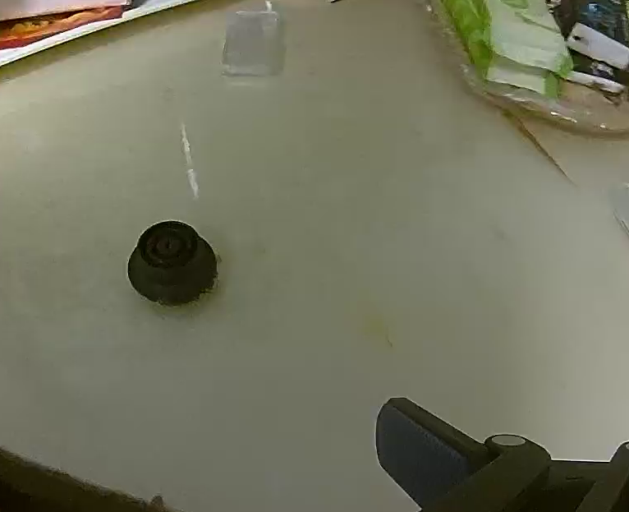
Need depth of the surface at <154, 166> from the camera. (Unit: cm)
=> Roughly 33.2cm.
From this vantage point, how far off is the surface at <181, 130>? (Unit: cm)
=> 35.0cm.
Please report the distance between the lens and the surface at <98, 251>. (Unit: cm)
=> I'd estimate 29.6cm.
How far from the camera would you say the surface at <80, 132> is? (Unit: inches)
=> I'd say 13.7in.
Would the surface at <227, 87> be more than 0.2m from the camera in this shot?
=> Yes.
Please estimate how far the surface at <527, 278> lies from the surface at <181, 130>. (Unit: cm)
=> That's roughly 21.1cm.
